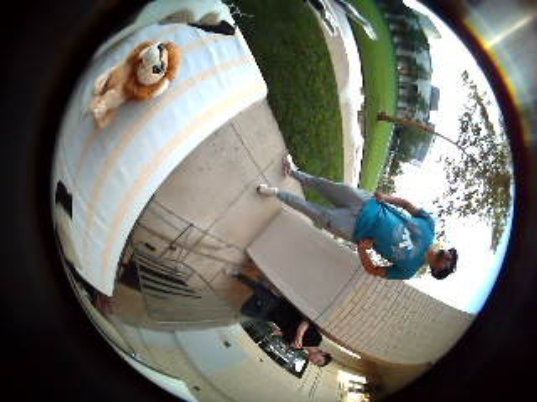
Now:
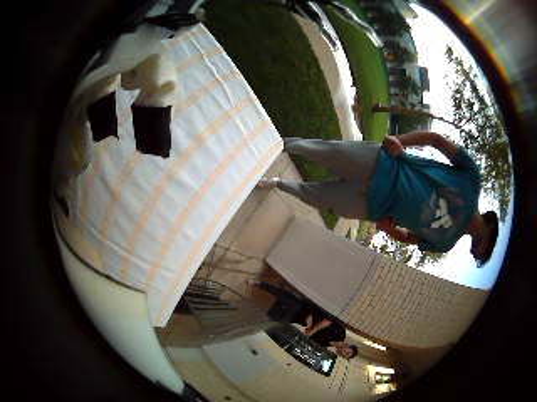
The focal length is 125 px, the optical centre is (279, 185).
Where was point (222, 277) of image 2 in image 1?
[197, 262]
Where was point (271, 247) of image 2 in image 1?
[253, 237]
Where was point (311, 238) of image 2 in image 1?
[296, 234]
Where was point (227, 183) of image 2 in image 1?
[179, 112]
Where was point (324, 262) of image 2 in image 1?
[307, 260]
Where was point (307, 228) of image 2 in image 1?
[294, 223]
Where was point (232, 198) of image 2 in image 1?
[182, 134]
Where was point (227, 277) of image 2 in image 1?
[202, 262]
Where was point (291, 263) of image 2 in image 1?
[272, 258]
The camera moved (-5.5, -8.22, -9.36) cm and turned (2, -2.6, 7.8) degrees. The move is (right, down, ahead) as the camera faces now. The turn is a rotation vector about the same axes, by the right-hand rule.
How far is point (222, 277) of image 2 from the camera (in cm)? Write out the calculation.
Match in image 1: (197, 262)
Lens distortion: too large to triangulate
Depth ≈ 116.5 cm
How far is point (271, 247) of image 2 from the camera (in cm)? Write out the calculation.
Match in image 1: (253, 237)
Lens distortion: small
Corrected for the turn = (253, 237) rotated by (-2, 2.6, -7.8) degrees = (266, 245)
Shift in x = 266 - 271 = -5 px, too small to triangulate
Depth ≈ 163.5 cm
